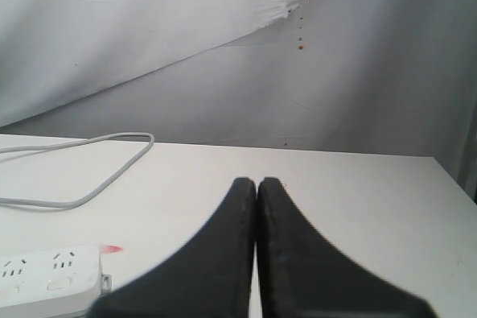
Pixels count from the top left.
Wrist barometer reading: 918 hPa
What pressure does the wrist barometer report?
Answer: 918 hPa
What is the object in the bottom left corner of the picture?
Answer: It is a white, box-shaped object with small dark holes in it, which looks like a power strip.
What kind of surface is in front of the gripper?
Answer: A plain white tabletop
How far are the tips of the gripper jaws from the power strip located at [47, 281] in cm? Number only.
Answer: 31
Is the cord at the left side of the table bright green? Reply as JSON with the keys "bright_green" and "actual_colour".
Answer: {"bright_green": false, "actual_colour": "grey"}
